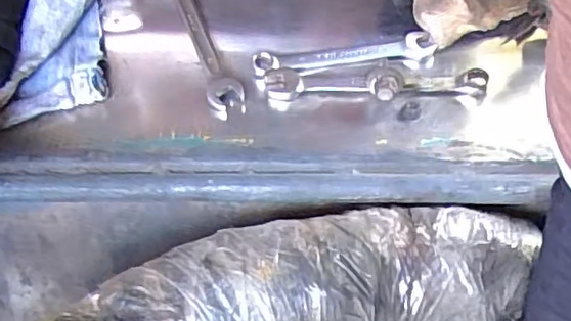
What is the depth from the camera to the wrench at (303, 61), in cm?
42.0
